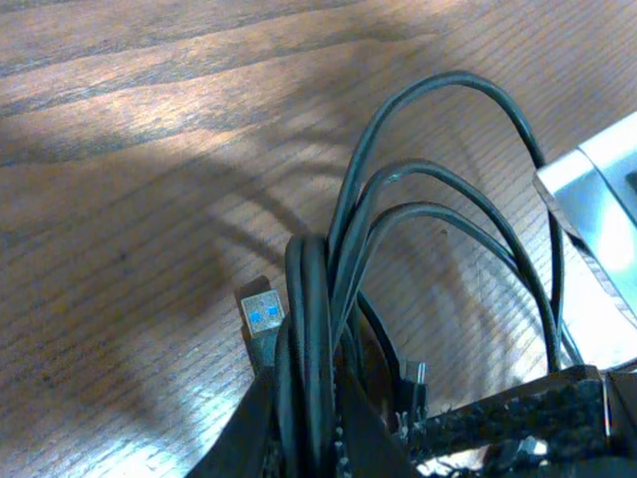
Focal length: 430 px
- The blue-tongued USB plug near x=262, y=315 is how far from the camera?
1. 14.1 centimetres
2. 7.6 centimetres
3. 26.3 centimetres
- 1
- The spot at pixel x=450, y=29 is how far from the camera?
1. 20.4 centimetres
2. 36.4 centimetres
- 1
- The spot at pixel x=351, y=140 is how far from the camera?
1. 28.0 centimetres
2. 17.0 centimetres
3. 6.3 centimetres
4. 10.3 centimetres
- 2
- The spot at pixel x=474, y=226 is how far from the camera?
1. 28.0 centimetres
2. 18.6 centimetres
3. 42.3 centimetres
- 2
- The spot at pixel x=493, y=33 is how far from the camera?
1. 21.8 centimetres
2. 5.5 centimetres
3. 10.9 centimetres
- 1
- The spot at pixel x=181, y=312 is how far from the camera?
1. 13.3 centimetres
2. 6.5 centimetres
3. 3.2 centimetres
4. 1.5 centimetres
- 1
